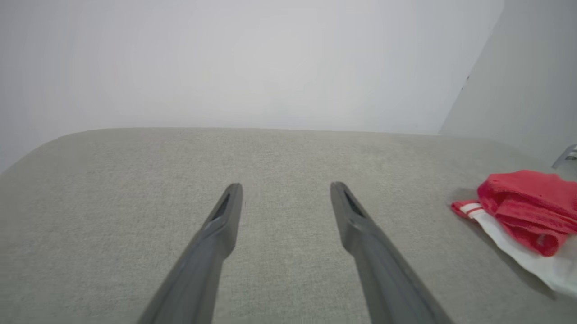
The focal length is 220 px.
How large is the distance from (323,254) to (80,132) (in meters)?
0.47

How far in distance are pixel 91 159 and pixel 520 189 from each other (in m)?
0.55

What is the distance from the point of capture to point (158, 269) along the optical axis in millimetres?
190

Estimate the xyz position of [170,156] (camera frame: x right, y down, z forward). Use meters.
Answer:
(-0.172, 0.001, 0.330)

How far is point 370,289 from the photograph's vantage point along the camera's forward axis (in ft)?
0.22

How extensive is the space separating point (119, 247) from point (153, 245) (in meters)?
0.03

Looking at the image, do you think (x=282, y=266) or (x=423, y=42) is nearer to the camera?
(x=282, y=266)

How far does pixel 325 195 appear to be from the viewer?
0.930ft

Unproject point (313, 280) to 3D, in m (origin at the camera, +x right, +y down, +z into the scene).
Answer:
(0.024, 0.111, 0.197)

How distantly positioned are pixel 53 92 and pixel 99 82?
4.13 inches

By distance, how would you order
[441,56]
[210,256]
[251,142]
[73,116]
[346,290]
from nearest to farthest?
1. [210,256]
2. [346,290]
3. [251,142]
4. [73,116]
5. [441,56]

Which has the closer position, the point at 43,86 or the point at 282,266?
the point at 282,266

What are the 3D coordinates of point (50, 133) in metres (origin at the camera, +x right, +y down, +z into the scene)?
(-0.566, -0.055, 0.508)

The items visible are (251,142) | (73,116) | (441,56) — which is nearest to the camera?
(251,142)

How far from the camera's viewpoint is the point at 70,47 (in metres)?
0.43

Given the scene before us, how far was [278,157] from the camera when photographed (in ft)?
1.15

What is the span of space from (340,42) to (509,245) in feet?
1.66

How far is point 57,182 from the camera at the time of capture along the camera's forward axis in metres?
0.27

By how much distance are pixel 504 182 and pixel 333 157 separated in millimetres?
215

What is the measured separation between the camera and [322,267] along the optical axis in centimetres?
20.7

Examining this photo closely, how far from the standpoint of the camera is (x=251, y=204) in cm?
26.0

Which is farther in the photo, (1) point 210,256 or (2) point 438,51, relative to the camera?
(2) point 438,51

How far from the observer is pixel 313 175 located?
316 millimetres
